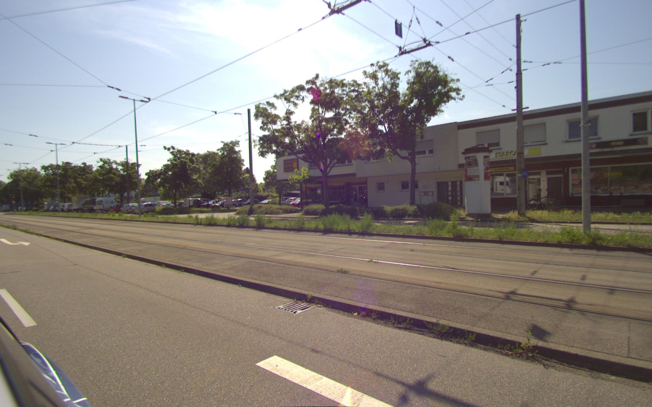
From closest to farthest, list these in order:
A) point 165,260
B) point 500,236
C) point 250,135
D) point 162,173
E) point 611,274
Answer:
1. point 611,274
2. point 165,260
3. point 500,236
4. point 250,135
5. point 162,173

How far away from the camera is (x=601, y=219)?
1640cm

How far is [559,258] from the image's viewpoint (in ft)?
24.0

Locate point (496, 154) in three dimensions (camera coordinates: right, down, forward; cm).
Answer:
(1315, -350, 2538)

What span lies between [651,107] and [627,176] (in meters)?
7.78

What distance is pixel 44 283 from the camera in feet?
22.3

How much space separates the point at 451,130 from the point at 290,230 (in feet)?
60.8

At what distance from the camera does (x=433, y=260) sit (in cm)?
754

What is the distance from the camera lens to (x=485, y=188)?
65.0ft

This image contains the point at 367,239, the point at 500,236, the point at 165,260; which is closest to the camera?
the point at 165,260

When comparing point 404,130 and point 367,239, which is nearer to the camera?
point 367,239

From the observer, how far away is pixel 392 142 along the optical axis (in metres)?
22.2

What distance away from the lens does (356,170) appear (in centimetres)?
3384

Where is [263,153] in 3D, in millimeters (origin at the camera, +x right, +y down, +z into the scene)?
(-4576, -3817, 26935)

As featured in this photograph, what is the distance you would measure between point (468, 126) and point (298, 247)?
2172 centimetres

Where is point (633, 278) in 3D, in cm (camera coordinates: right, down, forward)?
(511, 120, 553)

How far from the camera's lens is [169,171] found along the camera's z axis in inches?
1877

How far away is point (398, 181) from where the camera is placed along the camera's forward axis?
33.0 m

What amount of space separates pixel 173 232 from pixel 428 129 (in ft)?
70.9

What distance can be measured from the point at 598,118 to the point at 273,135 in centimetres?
2271

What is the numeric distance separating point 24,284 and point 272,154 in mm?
23856

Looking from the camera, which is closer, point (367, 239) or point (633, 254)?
point (633, 254)

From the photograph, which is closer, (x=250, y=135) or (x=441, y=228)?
(x=441, y=228)
